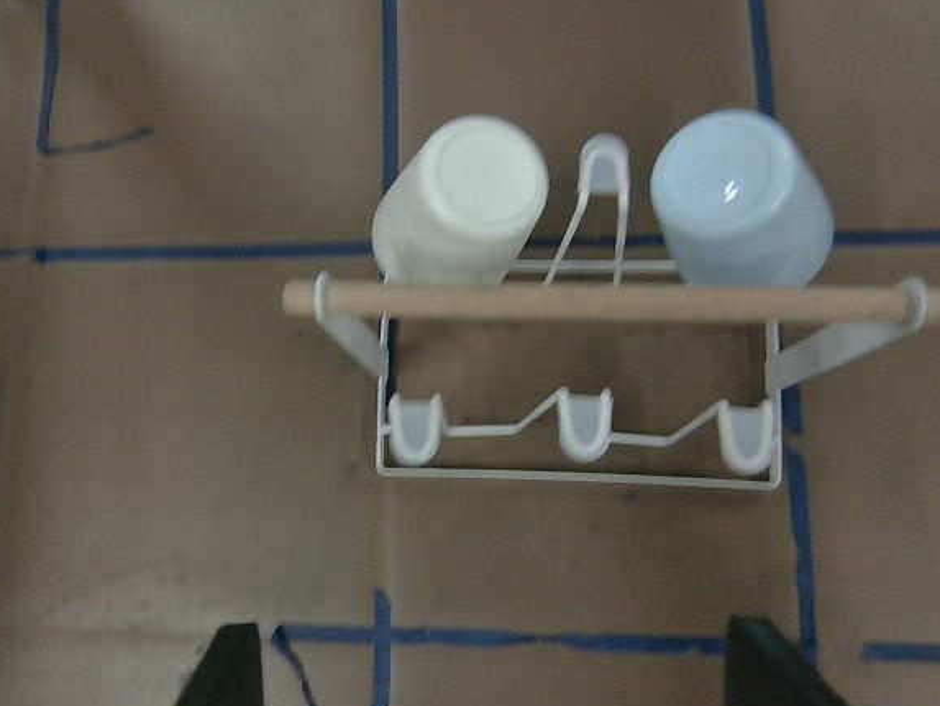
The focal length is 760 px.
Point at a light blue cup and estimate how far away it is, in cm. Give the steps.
Location: (742, 206)
Edge pixels: (652, 197), (825, 197)
Apparent size = 825 − 652 = 173 px
Actual size ≈ 7.6 cm
Distance = focal length × actual size ÷ apparent size = 760 × 7.6 ÷ 173 = 33.4 cm
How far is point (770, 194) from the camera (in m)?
0.318
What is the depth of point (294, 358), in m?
0.475
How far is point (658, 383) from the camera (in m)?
0.448
